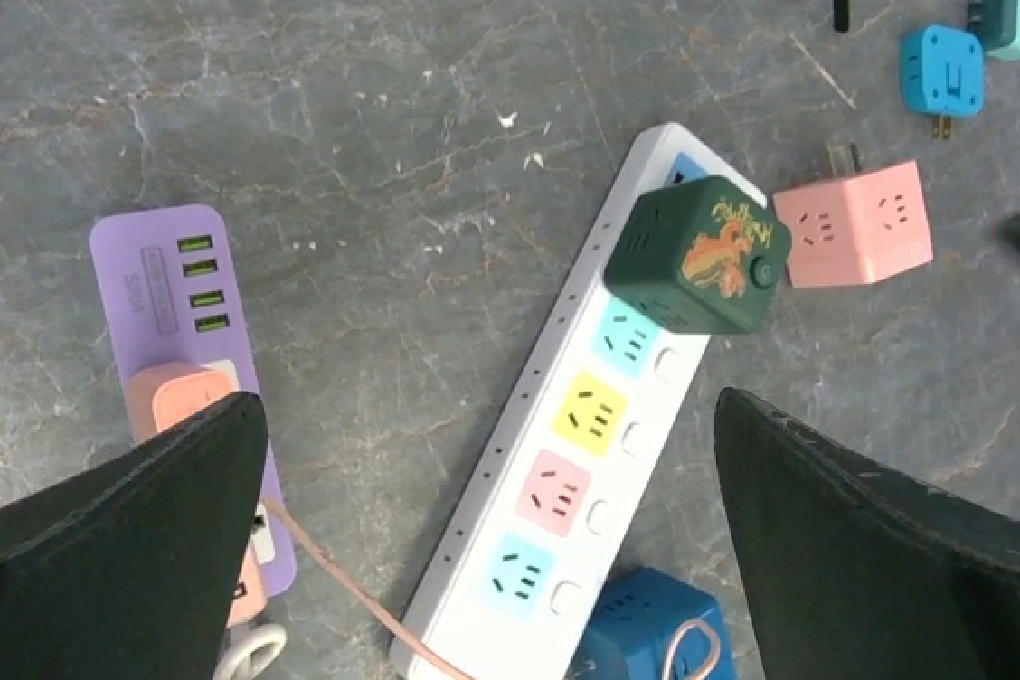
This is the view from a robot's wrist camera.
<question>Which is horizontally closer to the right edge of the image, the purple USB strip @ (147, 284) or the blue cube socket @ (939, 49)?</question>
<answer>the blue cube socket</answer>
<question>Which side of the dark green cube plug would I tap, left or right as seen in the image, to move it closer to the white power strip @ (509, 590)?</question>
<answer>right</answer>
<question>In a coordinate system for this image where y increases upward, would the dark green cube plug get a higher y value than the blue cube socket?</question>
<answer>no</answer>
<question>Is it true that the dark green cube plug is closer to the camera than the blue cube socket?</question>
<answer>yes</answer>
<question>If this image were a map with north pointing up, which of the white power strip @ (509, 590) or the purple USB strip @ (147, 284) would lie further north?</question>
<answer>the purple USB strip</answer>
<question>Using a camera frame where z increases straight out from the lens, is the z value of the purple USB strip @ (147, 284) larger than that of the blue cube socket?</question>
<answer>no</answer>
